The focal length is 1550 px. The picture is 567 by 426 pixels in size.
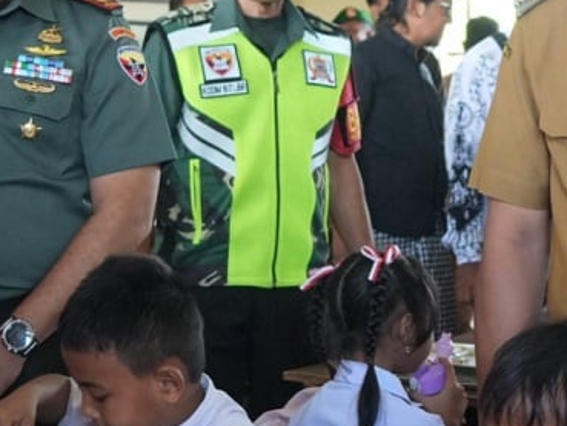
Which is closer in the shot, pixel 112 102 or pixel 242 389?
pixel 112 102

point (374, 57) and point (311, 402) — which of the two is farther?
point (374, 57)

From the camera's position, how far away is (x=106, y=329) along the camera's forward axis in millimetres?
2219

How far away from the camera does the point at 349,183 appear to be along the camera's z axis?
3.84m

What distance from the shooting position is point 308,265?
11.9ft

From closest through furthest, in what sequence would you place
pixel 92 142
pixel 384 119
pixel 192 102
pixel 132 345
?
1. pixel 132 345
2. pixel 92 142
3. pixel 192 102
4. pixel 384 119

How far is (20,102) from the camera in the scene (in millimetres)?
2589

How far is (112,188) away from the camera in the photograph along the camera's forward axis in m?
2.60

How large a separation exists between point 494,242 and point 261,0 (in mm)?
1567

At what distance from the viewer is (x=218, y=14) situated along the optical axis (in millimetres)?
3632

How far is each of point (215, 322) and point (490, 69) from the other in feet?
5.58

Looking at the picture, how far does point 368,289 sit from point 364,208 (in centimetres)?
119

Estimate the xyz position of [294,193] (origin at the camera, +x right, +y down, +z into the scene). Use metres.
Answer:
(0.03, -0.05, 3.59)

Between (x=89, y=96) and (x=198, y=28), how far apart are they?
991 millimetres

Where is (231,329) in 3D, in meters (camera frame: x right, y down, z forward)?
(-0.12, 0.27, 3.56)

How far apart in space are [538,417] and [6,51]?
114 cm

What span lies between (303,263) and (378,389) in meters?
1.03

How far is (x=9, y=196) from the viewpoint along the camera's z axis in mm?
2568

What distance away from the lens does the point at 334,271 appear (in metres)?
2.82

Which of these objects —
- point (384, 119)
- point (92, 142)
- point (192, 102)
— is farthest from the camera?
point (384, 119)

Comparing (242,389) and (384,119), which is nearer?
(242,389)

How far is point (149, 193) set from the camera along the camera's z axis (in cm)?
264

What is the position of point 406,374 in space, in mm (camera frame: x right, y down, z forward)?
(221, 290, 2766)
